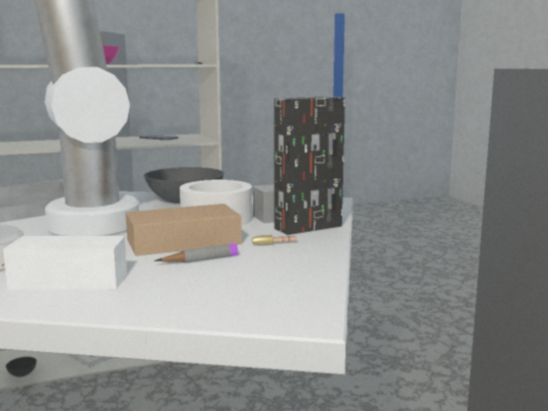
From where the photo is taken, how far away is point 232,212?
72.0cm

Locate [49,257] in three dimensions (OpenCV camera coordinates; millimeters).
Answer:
(-217, 50, 564)

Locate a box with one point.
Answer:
[182, 228]

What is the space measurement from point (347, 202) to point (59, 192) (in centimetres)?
49.5

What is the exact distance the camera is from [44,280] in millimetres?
569

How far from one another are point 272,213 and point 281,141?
4.76 inches

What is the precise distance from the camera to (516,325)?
748 mm

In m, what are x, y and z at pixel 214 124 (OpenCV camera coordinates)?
(-0.215, -0.295, 2.119)

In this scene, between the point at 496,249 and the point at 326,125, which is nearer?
the point at 326,125

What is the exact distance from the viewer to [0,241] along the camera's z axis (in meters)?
0.615

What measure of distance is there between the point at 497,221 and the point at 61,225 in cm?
60.8

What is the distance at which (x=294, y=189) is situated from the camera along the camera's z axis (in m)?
0.746

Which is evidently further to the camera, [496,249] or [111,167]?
[496,249]

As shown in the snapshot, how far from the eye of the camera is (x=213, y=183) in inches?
33.88

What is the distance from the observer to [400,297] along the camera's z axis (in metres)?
2.831

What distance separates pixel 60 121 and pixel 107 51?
1.340 meters

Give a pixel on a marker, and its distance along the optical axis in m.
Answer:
[202,254], 0.649 m

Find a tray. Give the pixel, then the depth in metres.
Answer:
[8, 199], 0.955 metres

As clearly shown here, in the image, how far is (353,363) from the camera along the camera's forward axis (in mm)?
2201
